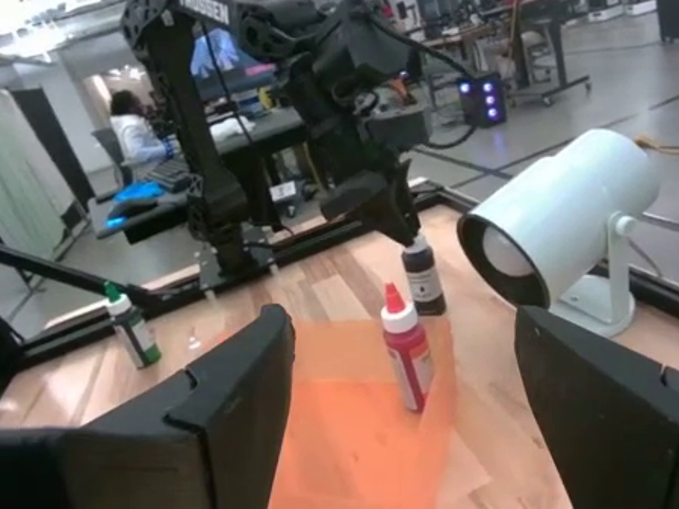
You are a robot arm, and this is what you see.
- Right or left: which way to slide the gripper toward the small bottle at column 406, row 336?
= right
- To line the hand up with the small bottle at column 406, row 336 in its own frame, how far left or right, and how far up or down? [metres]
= right: 0.027, then down: 0.155
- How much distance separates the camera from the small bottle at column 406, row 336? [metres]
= 0.393
